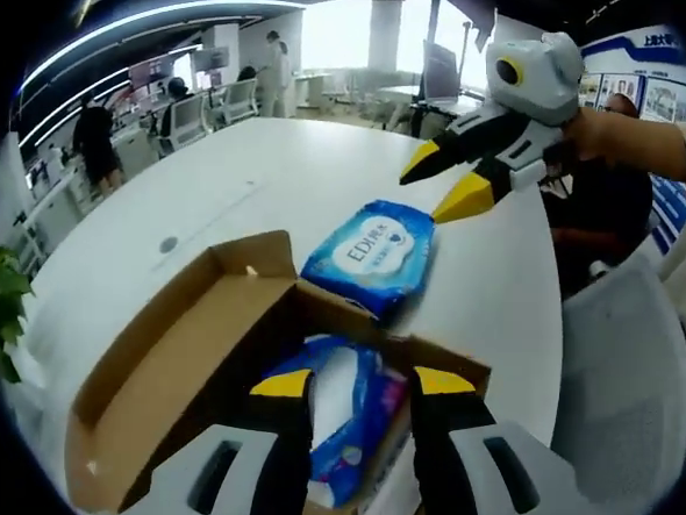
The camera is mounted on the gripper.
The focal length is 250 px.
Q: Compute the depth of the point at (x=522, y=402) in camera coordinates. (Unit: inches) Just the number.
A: 7
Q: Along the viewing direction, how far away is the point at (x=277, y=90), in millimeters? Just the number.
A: 2731
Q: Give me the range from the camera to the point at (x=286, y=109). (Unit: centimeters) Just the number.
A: 329
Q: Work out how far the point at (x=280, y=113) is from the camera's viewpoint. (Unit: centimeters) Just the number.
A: 315
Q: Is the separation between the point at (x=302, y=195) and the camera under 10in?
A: no
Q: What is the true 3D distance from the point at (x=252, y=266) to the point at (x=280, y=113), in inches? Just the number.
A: 147
